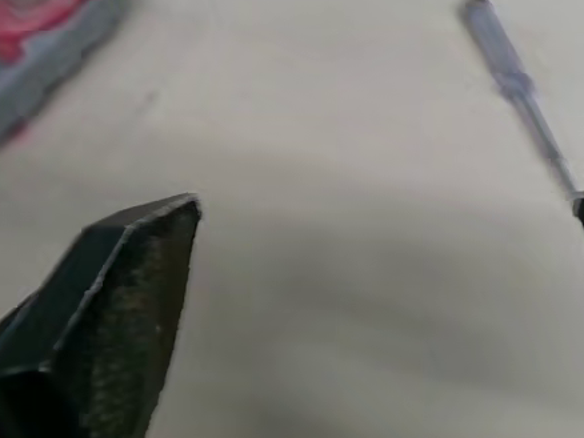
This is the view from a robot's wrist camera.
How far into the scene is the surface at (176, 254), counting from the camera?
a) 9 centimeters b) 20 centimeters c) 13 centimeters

a

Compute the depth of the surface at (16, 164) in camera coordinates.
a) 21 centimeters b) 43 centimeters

a

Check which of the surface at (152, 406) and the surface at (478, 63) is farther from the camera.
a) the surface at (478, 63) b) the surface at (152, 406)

a

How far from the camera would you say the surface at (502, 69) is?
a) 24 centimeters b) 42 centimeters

a

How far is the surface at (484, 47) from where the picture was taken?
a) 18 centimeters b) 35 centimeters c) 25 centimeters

c

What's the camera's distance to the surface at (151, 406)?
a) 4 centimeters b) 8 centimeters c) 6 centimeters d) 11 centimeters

b

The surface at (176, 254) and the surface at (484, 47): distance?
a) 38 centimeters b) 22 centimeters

b

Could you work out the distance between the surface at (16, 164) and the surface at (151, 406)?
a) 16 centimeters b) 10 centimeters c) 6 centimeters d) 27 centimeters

a

